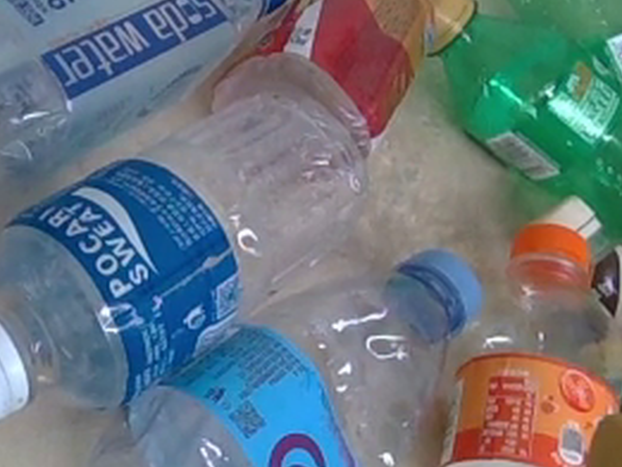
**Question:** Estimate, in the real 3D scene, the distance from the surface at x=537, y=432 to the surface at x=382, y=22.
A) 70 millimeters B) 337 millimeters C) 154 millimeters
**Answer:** C) 154 millimeters

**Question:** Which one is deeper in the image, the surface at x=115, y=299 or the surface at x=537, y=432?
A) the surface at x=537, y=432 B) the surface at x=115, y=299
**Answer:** A) the surface at x=537, y=432

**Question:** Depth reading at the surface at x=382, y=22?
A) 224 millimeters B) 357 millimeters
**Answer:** B) 357 millimeters

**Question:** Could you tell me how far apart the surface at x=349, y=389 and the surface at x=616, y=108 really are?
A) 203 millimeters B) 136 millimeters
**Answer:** A) 203 millimeters

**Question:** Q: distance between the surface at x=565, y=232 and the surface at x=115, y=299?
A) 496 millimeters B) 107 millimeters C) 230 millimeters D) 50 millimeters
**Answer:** C) 230 millimeters

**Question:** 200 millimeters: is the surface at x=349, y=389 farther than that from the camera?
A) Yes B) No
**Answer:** A) Yes

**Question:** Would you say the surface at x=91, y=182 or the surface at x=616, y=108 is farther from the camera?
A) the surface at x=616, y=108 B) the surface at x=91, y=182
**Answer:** A) the surface at x=616, y=108

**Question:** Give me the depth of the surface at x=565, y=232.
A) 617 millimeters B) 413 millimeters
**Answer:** B) 413 millimeters

